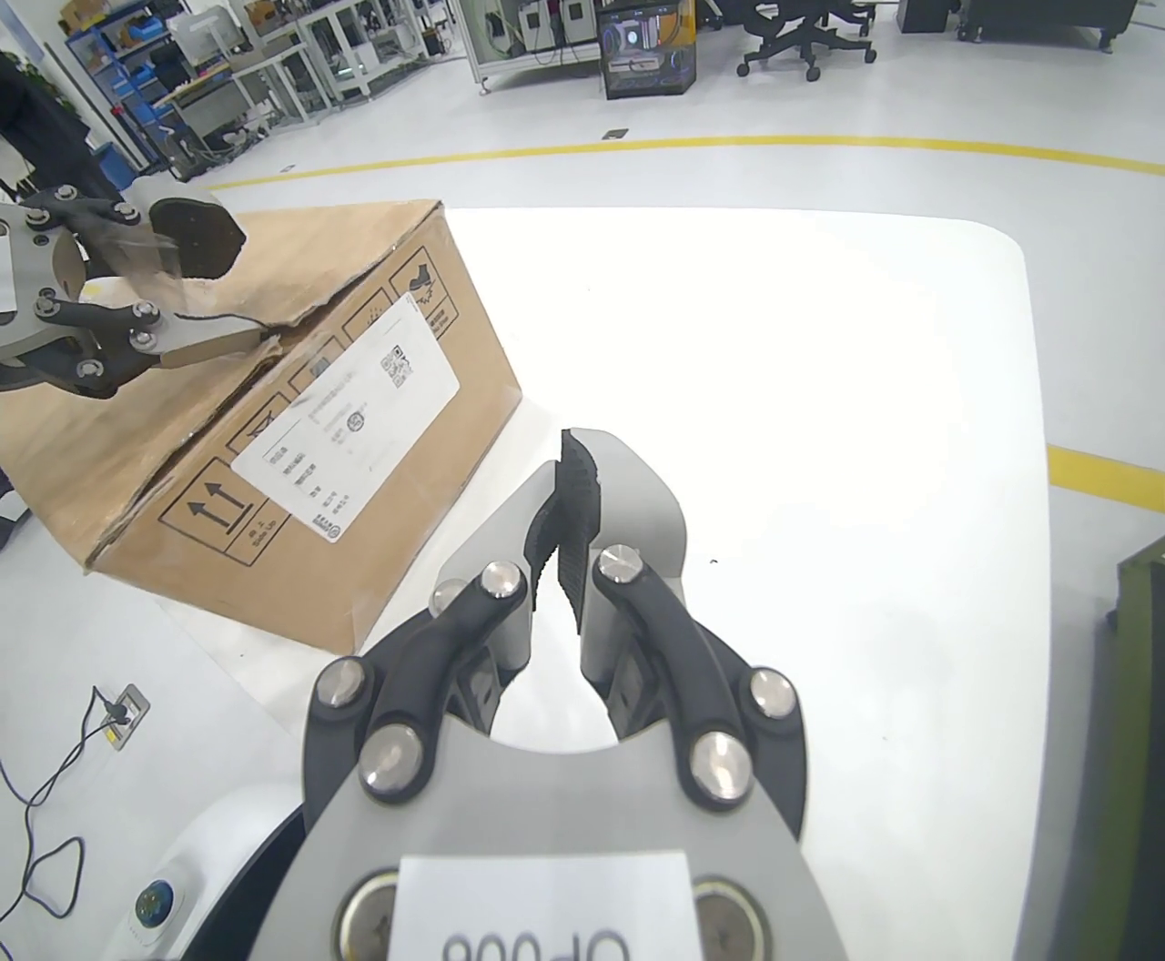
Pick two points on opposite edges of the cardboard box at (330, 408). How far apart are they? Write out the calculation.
Actual size ≈ 23.5 cm
Edges: (107, 574), (478, 299)
Size in the image = √((478 − 107)² + (574 − 299)²) = 462 px
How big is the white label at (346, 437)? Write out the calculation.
Actual size ≈ 12.7 cm
Edges: (280, 505), (438, 344)
Size in the image = √((438 − 280)² + (505 − 344)²) = 226 px
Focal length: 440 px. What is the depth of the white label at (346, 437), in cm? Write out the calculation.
Depth = focal length × actual size ÷ size in the image = 440 × 12.7 ÷ 226 = 24.7 cm
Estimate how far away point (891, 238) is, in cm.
37.8
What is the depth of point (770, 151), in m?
1.717
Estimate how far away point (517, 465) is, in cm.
33.6
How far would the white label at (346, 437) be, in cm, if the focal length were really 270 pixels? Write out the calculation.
Depth = focal length × actual size ÷ size in the image = 270 × 12.7 ÷ 226 = 15.2 cm
